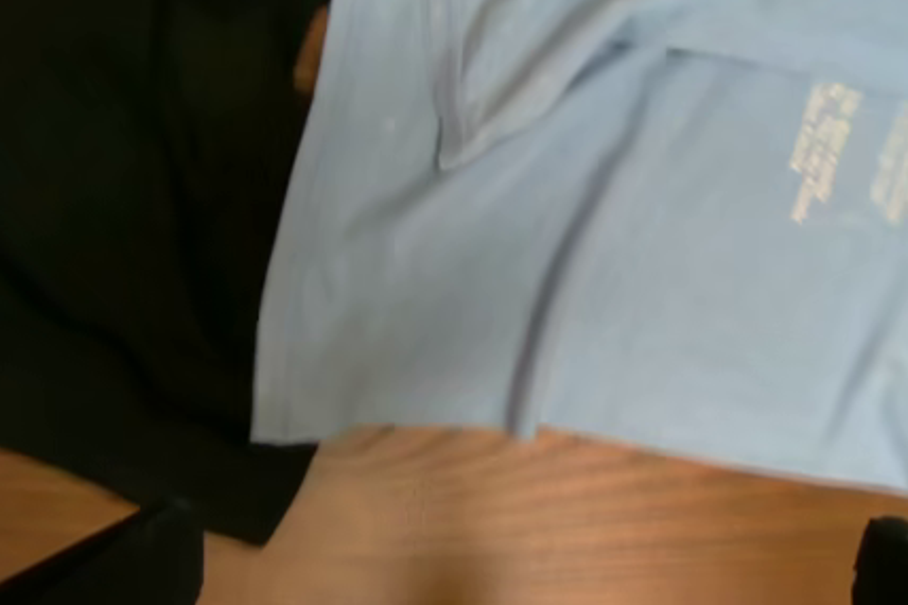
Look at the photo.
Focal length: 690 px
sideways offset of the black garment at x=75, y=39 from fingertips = 17.8 centimeters left
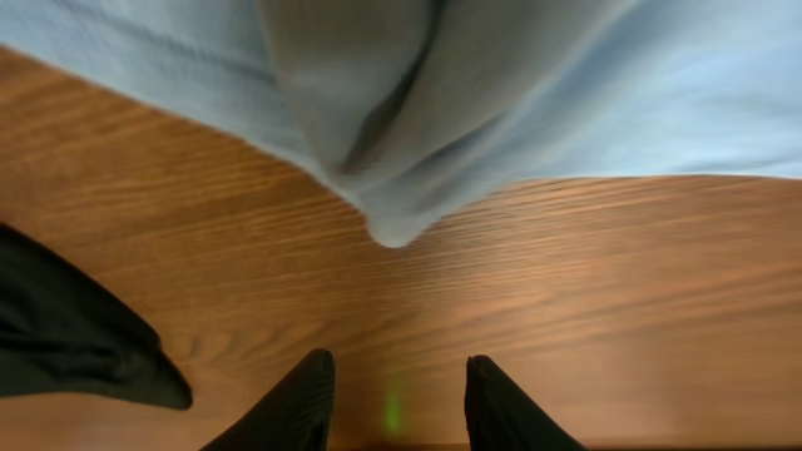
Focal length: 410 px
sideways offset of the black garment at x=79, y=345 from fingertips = 19.2 centimeters left
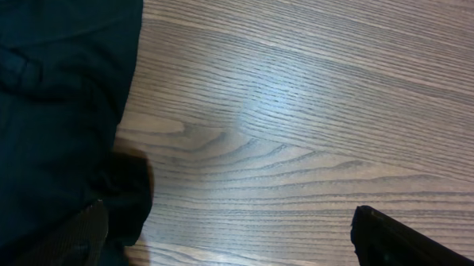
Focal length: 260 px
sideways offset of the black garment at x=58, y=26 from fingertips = 14.1 centimeters left
